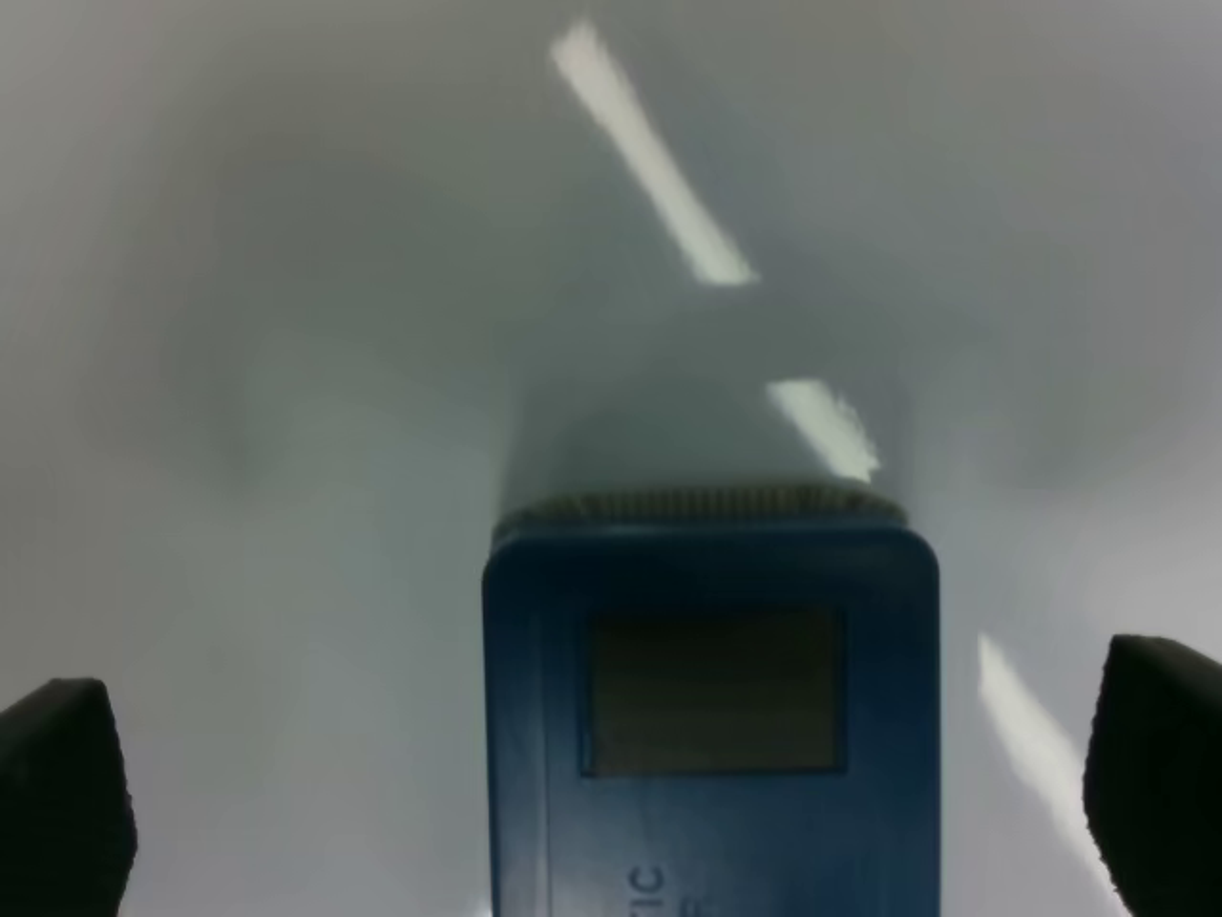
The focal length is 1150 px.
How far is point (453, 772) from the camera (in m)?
0.15
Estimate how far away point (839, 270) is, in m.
0.15
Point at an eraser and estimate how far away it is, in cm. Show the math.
Location: (711, 725)
Edge pixels: (489, 717), (938, 717)
Apparent size = 938 - 489 = 449 px
Actual size ≈ 5.1 cm
Depth = focal length · actual size / apparent size = 1150 · 5.1 / 449 = 13.1 cm
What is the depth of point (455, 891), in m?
0.15
